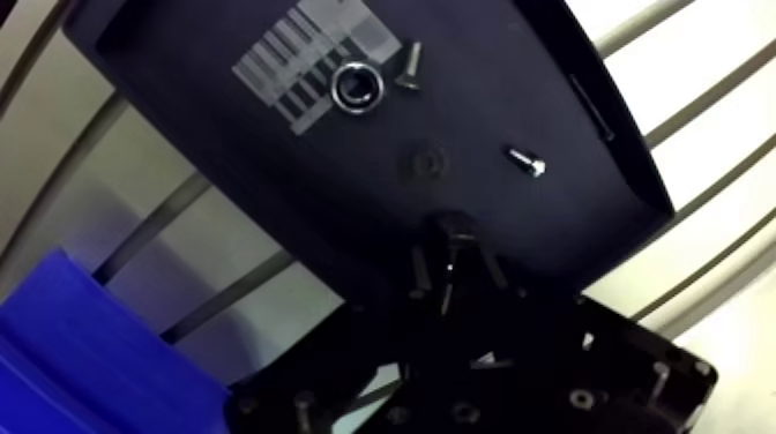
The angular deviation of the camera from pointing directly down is 28 deg.
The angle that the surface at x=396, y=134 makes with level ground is 1 deg.
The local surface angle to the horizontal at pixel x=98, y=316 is 89 deg.
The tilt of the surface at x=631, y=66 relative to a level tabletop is 0 deg.
